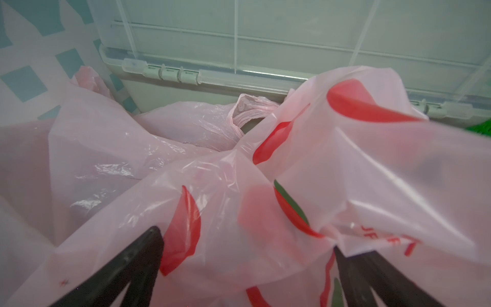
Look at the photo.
Straight-line distance, gripper fingertips to the plastic bag at pixel (200, 124)? Tell me briefly.
Something like 11.8 cm.

